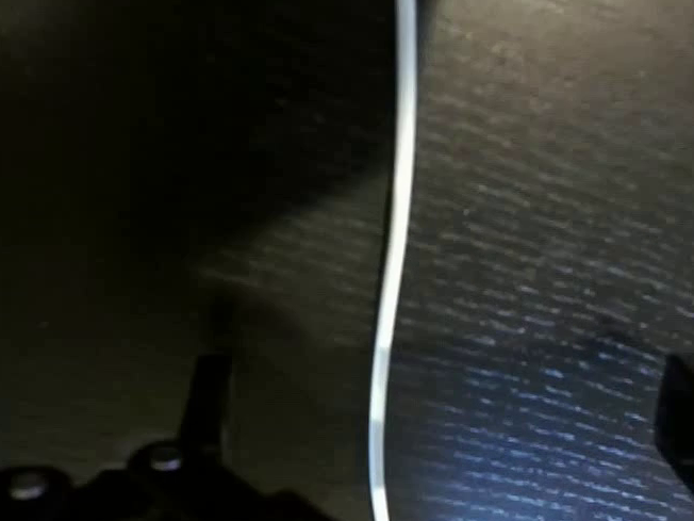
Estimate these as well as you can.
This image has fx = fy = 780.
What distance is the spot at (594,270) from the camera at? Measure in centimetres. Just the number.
16.6

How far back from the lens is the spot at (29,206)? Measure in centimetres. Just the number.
14.8

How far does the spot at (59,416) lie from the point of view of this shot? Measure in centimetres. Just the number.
16.7

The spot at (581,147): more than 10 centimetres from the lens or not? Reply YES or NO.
YES

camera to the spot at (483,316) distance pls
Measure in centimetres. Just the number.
16.8

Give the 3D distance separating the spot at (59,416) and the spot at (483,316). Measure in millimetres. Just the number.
95

